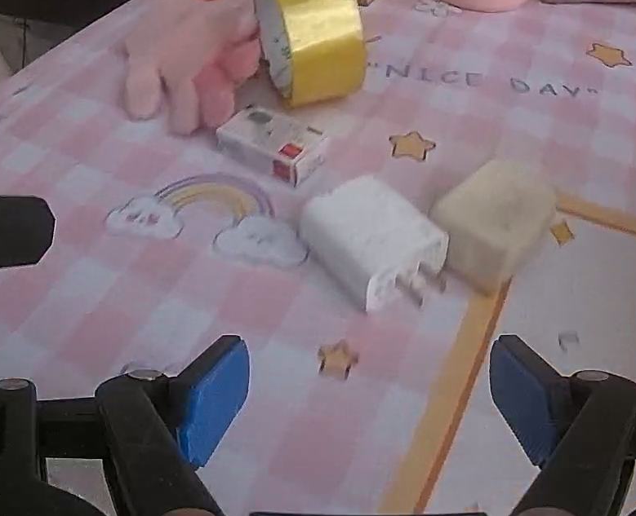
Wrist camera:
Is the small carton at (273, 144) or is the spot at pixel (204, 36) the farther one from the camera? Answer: Between the small carton at (273, 144) and the spot at pixel (204, 36), the object deeper in the scene is the spot at pixel (204, 36).
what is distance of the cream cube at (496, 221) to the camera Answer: From the lens, the cream cube at (496, 221) is about 9.9 inches away.
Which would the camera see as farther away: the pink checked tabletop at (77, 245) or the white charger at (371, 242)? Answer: In terms of distance to the camera, between the pink checked tabletop at (77, 245) and the white charger at (371, 242) the larger belongs to the pink checked tabletop.
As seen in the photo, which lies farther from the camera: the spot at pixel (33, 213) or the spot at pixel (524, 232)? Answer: Out of the spot at pixel (33, 213) and the spot at pixel (524, 232), the one further from the camera is the spot at pixel (524, 232).
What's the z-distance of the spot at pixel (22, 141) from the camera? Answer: The distance between the camera and the spot at pixel (22, 141) comes out to 13.6 inches.
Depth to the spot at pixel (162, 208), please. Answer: The camera depth at the spot at pixel (162, 208) is 11.9 inches.
